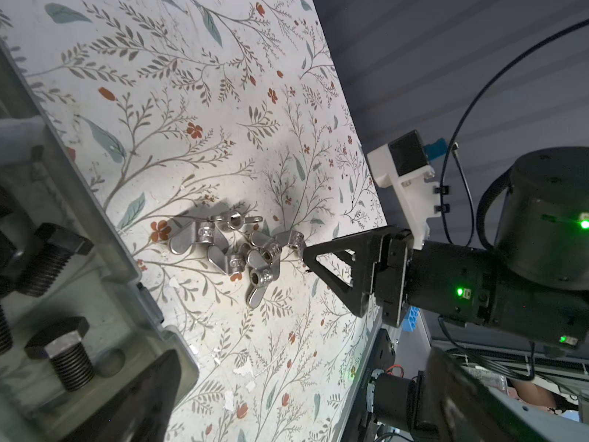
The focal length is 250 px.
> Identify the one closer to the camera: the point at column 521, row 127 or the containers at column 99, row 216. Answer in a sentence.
Weighing the point at column 521, row 127 against the containers at column 99, row 216 for camera distance, the nearer is the containers at column 99, row 216.
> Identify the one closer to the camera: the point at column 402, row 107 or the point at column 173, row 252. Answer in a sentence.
Weighing the point at column 402, row 107 against the point at column 173, row 252 for camera distance, the nearer is the point at column 173, row 252.
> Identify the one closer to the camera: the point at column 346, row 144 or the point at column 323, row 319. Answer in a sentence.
Weighing the point at column 346, row 144 against the point at column 323, row 319 for camera distance, the nearer is the point at column 323, row 319.
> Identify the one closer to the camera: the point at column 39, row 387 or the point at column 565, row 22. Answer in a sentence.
Weighing the point at column 39, row 387 against the point at column 565, row 22 for camera distance, the nearer is the point at column 39, row 387.
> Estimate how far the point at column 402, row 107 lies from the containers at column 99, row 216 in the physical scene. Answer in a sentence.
The containers at column 99, row 216 and the point at column 402, row 107 sit about 0.495 m from each other.
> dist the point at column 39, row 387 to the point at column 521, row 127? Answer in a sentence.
The distance from the point at column 39, row 387 to the point at column 521, row 127 is 0.599 m.
